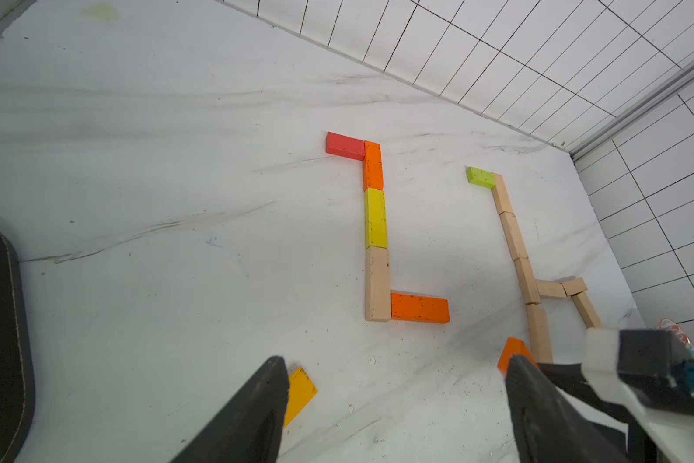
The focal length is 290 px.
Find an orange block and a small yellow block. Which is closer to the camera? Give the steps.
Orange block: at (420, 308), depth ~ 39.2 cm
Small yellow block: at (374, 195), depth ~ 43.9 cm
Compare the depths: 39.2 < 43.9
Answer: orange block
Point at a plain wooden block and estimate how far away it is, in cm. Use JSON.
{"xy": [377, 272], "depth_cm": 38.5}
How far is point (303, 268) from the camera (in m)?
0.357
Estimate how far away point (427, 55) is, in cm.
63.0
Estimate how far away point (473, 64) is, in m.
0.654
